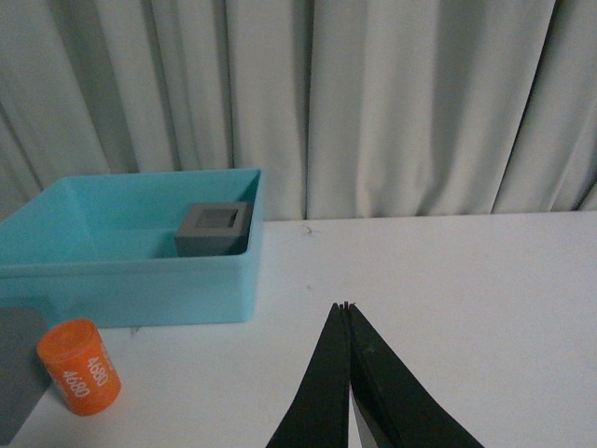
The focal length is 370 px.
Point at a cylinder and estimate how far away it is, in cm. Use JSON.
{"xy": [80, 367], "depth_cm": 31.6}
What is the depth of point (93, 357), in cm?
32.4
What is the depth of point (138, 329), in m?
0.441
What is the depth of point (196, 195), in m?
0.590
